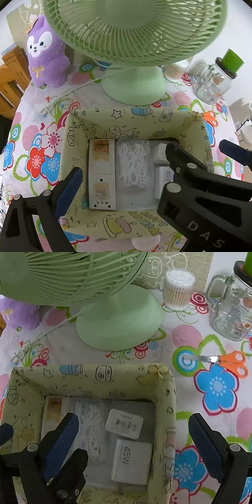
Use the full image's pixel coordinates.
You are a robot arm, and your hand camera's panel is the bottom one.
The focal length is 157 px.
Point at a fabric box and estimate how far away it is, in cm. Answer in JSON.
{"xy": [165, 392], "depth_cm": 13.6}
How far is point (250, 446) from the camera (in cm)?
18.0
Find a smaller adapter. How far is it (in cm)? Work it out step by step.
Position in the image: (124, 423)
Endpoints: (107, 419), (141, 429)
Apparent size = √((141 − 107)² + (429 − 419)²) = 35 px
True size ≈ 4.0 cm
Depth = focal length × true size ÷ apparent size = 157 × 4.0 ÷ 35 = 17.9 cm
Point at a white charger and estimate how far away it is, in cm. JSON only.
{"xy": [131, 461], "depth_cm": 16.7}
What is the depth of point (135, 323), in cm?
26.4
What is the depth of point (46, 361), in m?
0.273
